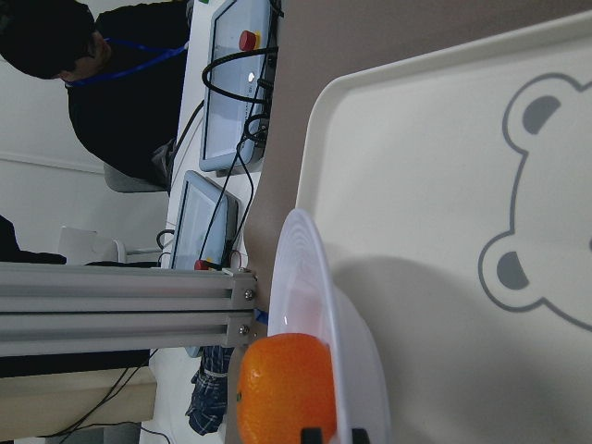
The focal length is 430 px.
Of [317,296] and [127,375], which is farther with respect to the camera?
[127,375]

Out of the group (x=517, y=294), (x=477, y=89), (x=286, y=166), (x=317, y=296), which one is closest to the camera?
(x=517, y=294)

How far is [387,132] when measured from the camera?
0.27 m

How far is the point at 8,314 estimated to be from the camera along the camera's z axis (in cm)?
30.0

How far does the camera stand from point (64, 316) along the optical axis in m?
0.32

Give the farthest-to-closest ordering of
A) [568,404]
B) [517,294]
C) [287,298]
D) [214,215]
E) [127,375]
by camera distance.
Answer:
[127,375]
[214,215]
[287,298]
[517,294]
[568,404]

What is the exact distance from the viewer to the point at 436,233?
228mm

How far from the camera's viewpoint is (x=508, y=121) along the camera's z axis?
0.20 m

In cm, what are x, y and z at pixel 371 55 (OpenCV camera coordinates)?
(5.0, -11.1, 28.9)

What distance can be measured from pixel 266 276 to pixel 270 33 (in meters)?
0.38

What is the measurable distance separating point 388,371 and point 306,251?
0.08 m

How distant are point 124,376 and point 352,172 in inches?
36.71

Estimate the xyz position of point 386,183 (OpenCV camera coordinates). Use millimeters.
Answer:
(55, -23, 263)

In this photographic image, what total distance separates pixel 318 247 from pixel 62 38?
1190 mm

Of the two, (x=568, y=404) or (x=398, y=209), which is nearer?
(x=568, y=404)

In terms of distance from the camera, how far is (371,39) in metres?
0.29

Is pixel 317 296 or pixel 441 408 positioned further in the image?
pixel 317 296

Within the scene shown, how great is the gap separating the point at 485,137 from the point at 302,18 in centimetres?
23.1

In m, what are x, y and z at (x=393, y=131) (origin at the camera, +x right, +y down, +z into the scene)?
(0.059, -0.054, 0.262)

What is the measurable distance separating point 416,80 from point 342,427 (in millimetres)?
193

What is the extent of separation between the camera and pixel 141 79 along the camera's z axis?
1.31 m

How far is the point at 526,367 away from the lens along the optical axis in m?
0.18

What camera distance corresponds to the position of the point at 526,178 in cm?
18.9
